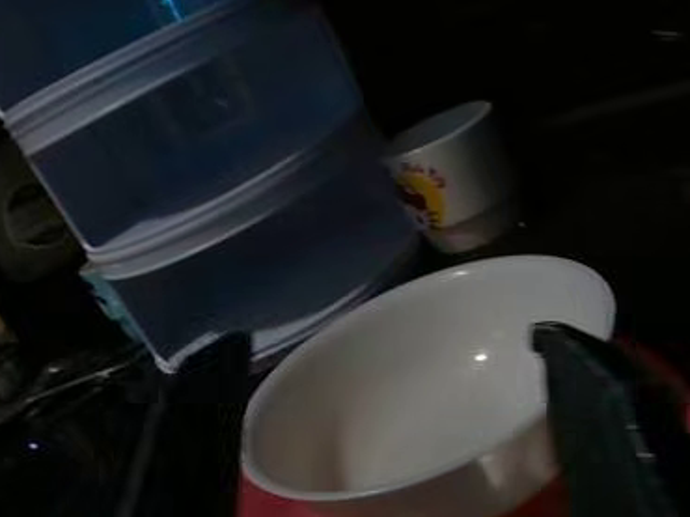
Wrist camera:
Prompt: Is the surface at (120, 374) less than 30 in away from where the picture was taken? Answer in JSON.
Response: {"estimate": true}

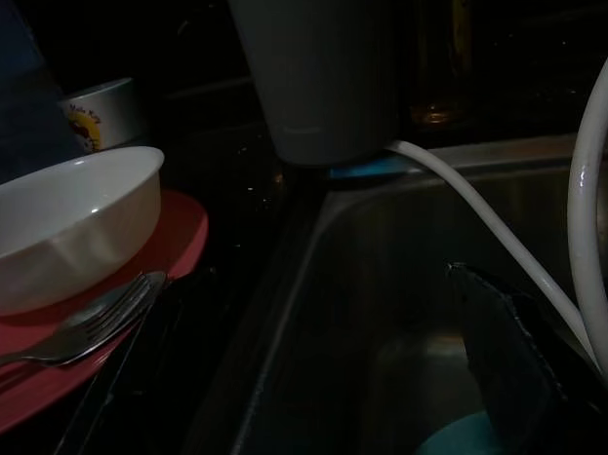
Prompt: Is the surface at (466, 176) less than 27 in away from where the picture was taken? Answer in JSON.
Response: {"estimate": true}

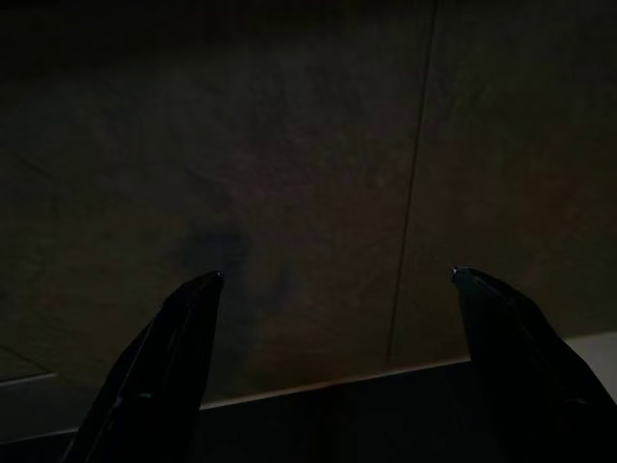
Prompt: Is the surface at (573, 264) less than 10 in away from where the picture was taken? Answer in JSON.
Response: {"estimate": false}

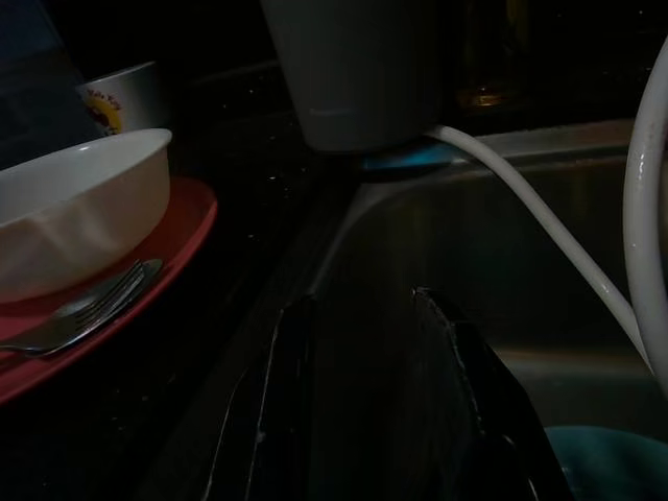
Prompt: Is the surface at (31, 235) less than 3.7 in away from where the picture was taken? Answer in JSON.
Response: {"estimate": false}

